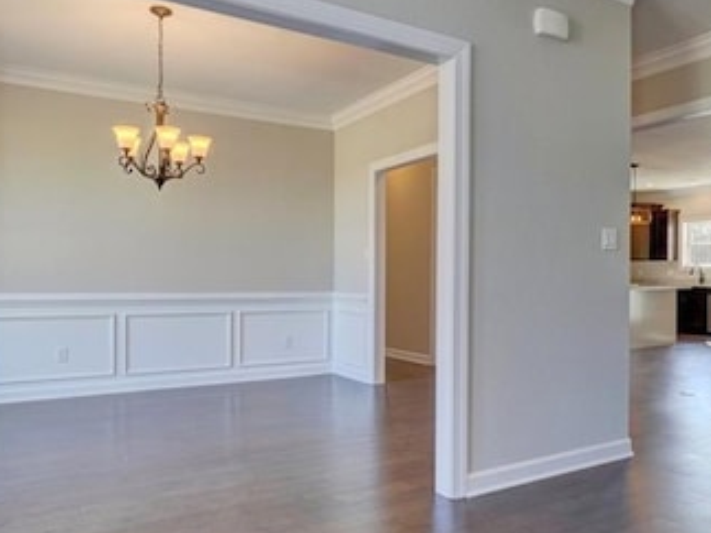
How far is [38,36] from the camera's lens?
15.3ft

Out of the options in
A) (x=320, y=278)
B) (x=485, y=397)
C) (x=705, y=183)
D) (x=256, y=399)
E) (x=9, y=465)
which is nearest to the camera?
(x=485, y=397)

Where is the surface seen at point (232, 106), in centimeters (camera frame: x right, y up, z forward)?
(-115, 154, 627)

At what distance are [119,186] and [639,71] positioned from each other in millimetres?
4535

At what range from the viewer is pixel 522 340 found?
3.12 m

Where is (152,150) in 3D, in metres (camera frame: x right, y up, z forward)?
(-1.79, 1.03, 5.93)

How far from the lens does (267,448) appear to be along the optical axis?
12.7 feet

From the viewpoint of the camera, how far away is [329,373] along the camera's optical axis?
6.77 m

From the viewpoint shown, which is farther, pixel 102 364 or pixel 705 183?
pixel 705 183

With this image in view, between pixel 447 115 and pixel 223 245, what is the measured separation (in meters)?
3.80

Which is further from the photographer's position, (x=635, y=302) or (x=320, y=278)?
(x=635, y=302)

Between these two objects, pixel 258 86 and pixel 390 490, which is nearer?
pixel 390 490

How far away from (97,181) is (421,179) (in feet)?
11.8

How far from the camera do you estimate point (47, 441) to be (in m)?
4.14

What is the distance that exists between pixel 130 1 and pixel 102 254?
2.54m

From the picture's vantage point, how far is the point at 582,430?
130 inches

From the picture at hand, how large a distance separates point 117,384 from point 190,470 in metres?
2.60

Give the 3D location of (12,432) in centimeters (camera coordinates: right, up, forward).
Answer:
(-225, -112, 438)

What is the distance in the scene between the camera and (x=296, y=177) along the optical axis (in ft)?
21.9

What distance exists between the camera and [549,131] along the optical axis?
3212 millimetres

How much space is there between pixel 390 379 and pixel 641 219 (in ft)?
23.0

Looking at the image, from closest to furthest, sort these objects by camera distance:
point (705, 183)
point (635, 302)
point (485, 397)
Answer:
point (485, 397) < point (635, 302) < point (705, 183)

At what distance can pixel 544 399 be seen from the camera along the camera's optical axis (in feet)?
10.5
